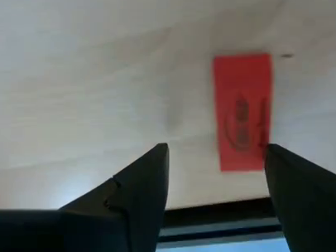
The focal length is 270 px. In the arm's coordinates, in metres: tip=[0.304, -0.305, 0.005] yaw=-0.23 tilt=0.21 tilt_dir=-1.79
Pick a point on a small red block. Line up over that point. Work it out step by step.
Small red block: pixel (243, 112)
Spot straight below the gripper: (208, 138)
Error right in the picture ≈ 0.014 m
Error up in the picture ≈ 0.016 m
Picture right, in the arm's axes = (cos(yaw), sin(yaw)) = (cos(-0.23), sin(-0.23)) = (0.974, -0.228)
Picture up, in the arm's axes = (-sin(yaw), cos(yaw)) = (0.228, 0.974)
Move = error right * picture right + error up * picture up = 0.014 * (0.974, -0.228) + 0.016 * (0.228, 0.974) = (0.017, 0.012) m
New position = tip + move = (0.304, -0.305) + (0.017, 0.012) = (0.321, -0.293) m
Distance to move = sqrt(0.017^2 + 0.012^2) = 0.021 m
Lined up before moving (within 0.02 m)? 0.021 >= 0.02, so no
